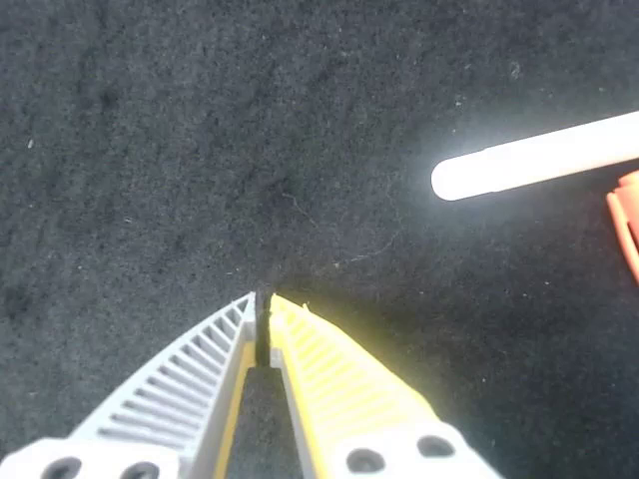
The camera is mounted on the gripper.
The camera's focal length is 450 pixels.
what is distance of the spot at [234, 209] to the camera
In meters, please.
0.148m
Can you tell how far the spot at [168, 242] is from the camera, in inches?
5.9in
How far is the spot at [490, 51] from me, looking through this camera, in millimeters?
141mm
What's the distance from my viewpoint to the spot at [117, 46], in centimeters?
15.4cm
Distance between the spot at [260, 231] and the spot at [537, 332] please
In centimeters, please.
9.0cm
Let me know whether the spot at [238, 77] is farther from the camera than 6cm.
yes
